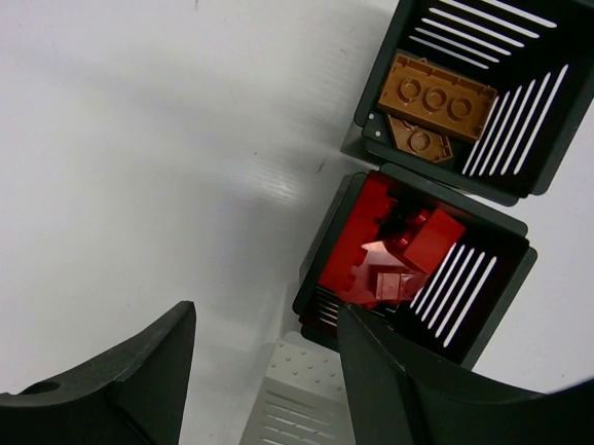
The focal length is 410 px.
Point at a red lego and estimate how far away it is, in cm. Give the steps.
Location: (421, 247)
Edges: (405, 223), (446, 254)
Apparent size = √((446 − 405)² + (254 − 223)²) = 51 px
Actual size ≈ 2.7 cm
Distance = focal length × actual size / apparent size = 410 × 2.7 / 51 = 21.7 cm
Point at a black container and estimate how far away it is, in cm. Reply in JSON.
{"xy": [540, 67], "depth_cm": 19.4}
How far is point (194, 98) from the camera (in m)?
0.270
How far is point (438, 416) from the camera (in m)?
0.063
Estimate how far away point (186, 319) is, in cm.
13.5
